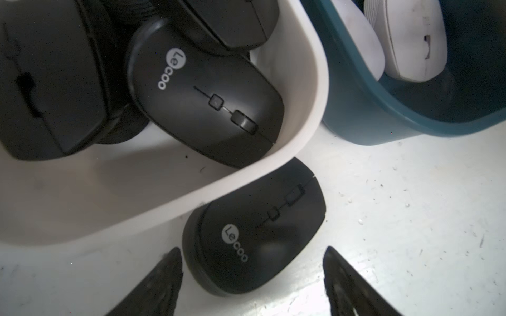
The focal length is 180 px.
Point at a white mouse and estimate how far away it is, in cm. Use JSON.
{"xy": [406, 22], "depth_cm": 14.5}
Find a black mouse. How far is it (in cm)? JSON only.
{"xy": [245, 235], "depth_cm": 9.8}
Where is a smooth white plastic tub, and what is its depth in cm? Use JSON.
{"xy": [118, 174], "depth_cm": 12.4}
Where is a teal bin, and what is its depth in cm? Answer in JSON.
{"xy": [387, 110], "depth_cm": 8.4}
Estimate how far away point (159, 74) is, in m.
0.087
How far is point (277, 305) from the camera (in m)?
0.120
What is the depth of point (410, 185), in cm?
14.8
